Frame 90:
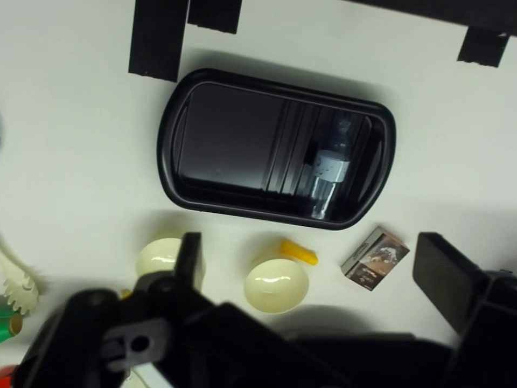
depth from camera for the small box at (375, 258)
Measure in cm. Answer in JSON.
{"result_cm": 49.7}
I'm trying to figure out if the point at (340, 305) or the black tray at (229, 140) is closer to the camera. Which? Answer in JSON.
{"result": "black tray at (229, 140)"}
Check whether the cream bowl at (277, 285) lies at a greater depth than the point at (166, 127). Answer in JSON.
{"result": true}
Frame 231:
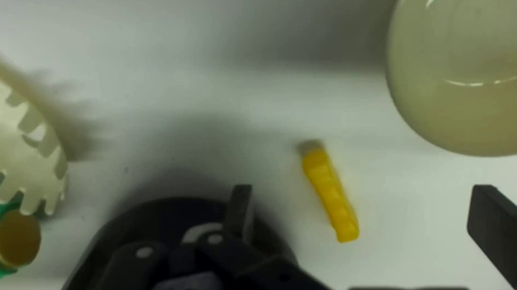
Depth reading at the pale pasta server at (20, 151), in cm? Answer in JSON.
{"result_cm": 17.4}
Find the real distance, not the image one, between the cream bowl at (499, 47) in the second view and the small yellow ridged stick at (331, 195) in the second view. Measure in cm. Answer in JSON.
{"result_cm": 9.1}
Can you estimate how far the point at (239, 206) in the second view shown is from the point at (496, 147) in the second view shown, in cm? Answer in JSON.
{"result_cm": 9.1}
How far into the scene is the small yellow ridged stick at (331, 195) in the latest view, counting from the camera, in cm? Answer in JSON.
{"result_cm": 18.6}
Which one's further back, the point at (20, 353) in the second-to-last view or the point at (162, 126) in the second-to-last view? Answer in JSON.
{"result": "point at (20, 353) in the second-to-last view"}
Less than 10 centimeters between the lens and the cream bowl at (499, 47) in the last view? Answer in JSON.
{"result": false}
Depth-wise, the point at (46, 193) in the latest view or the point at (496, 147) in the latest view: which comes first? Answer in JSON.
{"result": "point at (496, 147) in the latest view"}
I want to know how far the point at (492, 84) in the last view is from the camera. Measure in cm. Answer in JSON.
{"result_cm": 14.5}
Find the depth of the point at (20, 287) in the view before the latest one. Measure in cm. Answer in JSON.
{"result_cm": 46.4}
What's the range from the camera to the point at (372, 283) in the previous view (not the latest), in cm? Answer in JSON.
{"result_cm": 51.5}
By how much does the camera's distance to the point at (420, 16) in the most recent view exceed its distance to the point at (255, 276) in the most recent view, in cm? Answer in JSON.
{"result_cm": 4.2}
